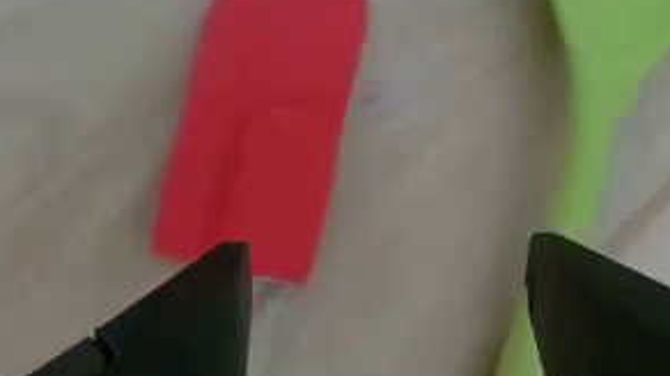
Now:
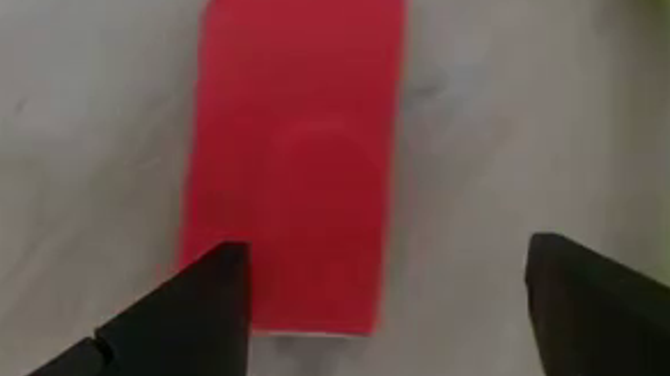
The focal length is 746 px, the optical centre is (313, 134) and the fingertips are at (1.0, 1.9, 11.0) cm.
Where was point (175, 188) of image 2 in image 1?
[160, 149]
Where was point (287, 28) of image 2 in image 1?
[271, 33]
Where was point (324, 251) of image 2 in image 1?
[281, 207]
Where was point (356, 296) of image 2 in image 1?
[300, 253]
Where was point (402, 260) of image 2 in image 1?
[337, 228]
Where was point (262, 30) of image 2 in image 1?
[251, 32]
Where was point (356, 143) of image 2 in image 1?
[314, 133]
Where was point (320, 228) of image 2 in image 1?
[279, 189]
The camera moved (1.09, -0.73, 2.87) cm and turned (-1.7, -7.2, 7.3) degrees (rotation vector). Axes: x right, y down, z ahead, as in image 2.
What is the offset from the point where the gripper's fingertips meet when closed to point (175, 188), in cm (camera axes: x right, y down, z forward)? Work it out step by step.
Match in image 1: (160, 149)
Lens distortion: small
With the camera's turn undone = (160, 149) rotated by (1.7, 7.2, -7.3) degrees = (257, 140)
Shift in x = 257 − 175 = 82 px
Pixels from centre = 257 − 313 = -56 px
Depth = (focal length × move right − pixels from centre × move ahead) ÷ shift = (746 × 1.09 − (-56) × 2.87) ÷ 82 = (813.14 − (-160.72)) ÷ 82 = 973.86 ÷ 82 = 11.9 cm
Right of the camera = (x − centre x) × depth ÷ focal length = (175 − 313) × 11.9 ÷ 746 = -2.2 cm
Down from the camera = (y − centre y) × depth ÷ focal length = (188 − 134) × 11.9 ÷ 746 = 0.9 cm
From the fingertips = (right, down, depth) − fingertips = (-2.2, 0.9, 11.9) − (1.0, 1.9, 11.0) = (-3.2, -1.0, 0.9) cm
Between the fingers? maybe
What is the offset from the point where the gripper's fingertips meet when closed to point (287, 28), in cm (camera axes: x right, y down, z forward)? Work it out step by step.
Match in image 1: (271, 33)
Lens distortion: small
With the camera's turn undone = (271, 33) rotated by (1.7, 7.2, -7.3) degrees = (351, 11)
Shift in x = 351 − 287 = 64 px
Pixels from centre = 351 − 313 = 38 px
Depth = (focal length × move right − pixels from centre × move ahead) ÷ shift = (746 × 1.09 − 38 × 2.87) ÷ 64 = (813.14 − 109.06) ÷ 64 = 704.08 ÷ 64 = 11.0 cm
Right of the camera = (x − centre x) × depth ÷ focal length = (287 − 313) × 11.0 ÷ 746 = -0.4 cm
Down from the camera = (y − centre y) × depth ÷ focal length = (28 − 134) × 11.0 ÷ 746 = -1.6 cm
From the fingertips = (right, down, depth) − fingertips = (-0.4, -1.6, 11.0) − (1.0, 1.9, 11.0) = (-1.4, -3.5, 0.0) cm
Between the fingers? no
